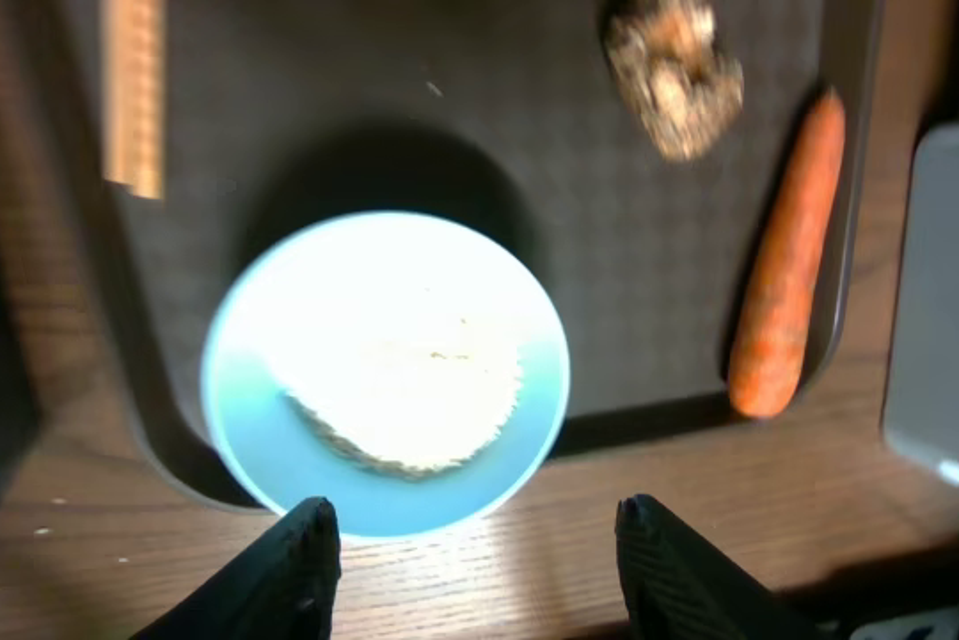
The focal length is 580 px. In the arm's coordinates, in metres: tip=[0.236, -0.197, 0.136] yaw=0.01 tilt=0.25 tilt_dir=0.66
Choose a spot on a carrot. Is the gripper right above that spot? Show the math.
Carrot: pixel (768, 354)
Where the gripper would land: (407, 306)
Error right in the picture ≈ 0.149 m
Error up in the picture ≈ -0.023 m
Picture right, in the arm's axes = (cos(yaw), sin(yaw)) = (cos(0.01), sin(0.01)) = (1.000, 0.010)
Picture up, in the arm's axes = (-sin(yaw), cos(yaw)) = (-0.010, 1.000)
Move = error right × picture right + error up × picture up = 0.149 × (1.000, 0.010) + (-0.023) × (-0.010, 1.000) = (0.149, -0.022) m
New position = tip + move = (0.236, -0.197) + (0.149, -0.022) = (0.385, -0.219) m
Length of the move = √(0.149² + (-0.022)²) = 0.151 m
Lined up (within 0.02 m)? 0.151 ≥ 0.02, so no
